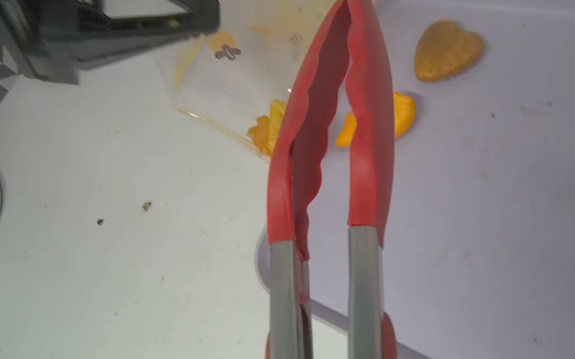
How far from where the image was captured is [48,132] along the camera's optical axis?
476 mm

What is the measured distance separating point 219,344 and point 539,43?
31.8 centimetres

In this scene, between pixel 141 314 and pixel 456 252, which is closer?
pixel 456 252

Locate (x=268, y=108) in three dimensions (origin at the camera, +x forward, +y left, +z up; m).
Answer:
(0.370, 0.016, 0.057)

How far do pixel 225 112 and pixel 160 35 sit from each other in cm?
15.7

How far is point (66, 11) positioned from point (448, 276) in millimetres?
254

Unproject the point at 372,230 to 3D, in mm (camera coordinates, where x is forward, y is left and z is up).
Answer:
(92, -20, -11)

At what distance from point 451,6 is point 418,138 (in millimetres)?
125

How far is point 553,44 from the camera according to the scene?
305mm

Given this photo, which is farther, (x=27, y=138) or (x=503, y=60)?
(x=27, y=138)

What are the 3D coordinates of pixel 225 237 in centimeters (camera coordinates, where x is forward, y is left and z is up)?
(33.1, 5.0, -4.6)

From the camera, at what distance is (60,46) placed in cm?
20.8

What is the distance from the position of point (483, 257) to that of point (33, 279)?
396mm

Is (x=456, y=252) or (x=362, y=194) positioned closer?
(x=362, y=194)

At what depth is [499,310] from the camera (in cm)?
23.7

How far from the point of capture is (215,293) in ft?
1.021

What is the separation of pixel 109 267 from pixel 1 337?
0.125m

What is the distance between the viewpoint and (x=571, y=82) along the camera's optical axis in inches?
11.25

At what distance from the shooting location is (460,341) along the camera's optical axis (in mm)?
237

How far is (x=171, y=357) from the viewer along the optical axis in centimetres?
30.1

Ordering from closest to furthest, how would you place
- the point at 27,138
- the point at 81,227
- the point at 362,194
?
the point at 362,194 < the point at 81,227 < the point at 27,138

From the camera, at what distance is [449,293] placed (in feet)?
0.822

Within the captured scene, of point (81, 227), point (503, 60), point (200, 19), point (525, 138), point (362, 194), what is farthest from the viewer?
point (81, 227)
